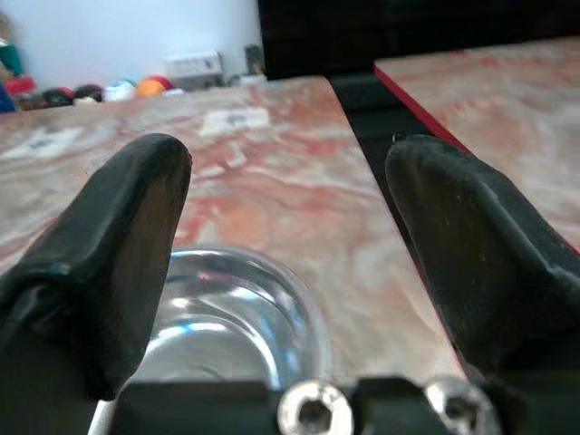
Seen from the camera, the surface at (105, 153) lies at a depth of 18.8 inches.
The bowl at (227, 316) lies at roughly 8.2 inches from the camera.
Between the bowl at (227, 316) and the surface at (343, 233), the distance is 4.7 inches.
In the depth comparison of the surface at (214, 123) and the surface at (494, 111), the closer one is the surface at (494, 111).
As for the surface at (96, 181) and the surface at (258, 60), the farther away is the surface at (258, 60).
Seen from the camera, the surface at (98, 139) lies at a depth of 20.8 inches.
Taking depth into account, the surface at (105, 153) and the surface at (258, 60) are 30.6 inches apart.
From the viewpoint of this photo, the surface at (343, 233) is 11.3 inches away.
